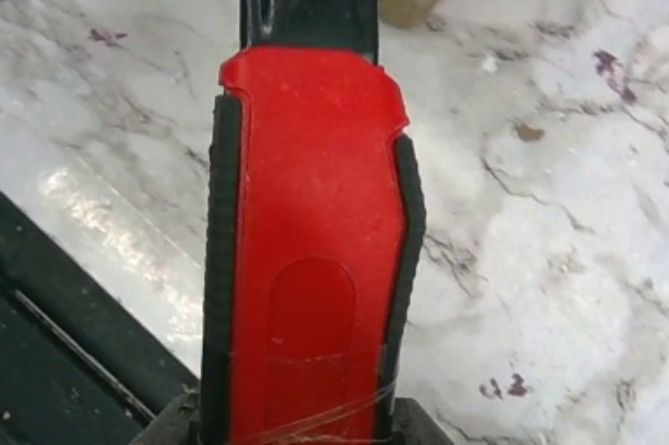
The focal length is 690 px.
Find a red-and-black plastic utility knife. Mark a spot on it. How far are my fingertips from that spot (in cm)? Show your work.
Where the fingertips would meet: at (306, 414), depth ≈ 14.9 cm
Red-and-black plastic utility knife: at (315, 198), depth ≈ 10.5 cm
Forward = object depth − fingertip depth = 10.5 − 14.9 = -4.4 cm
Right of the fingertips ≈ 0.3 cm
Down from the fingertips ≈ -3.9 cm
Distance = √(forward² + right² + down²) = √((-4.4)² + 0.3² + (-3.9)²) = 5.9 cm
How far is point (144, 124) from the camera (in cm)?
27.7
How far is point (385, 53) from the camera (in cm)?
27.2
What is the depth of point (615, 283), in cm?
28.4
